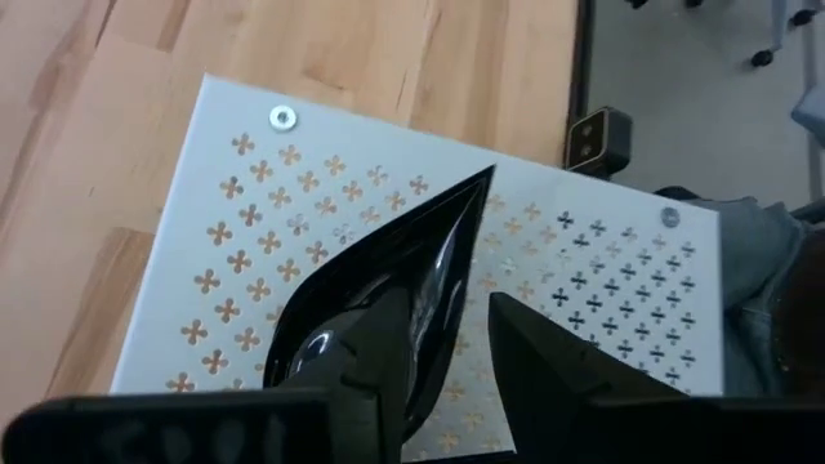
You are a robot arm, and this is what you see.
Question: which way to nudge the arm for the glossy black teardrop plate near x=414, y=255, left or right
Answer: For the glossy black teardrop plate near x=414, y=255, it's left.

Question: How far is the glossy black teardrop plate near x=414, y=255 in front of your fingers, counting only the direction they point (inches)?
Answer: Roughly 1.0 in ahead of the tips.

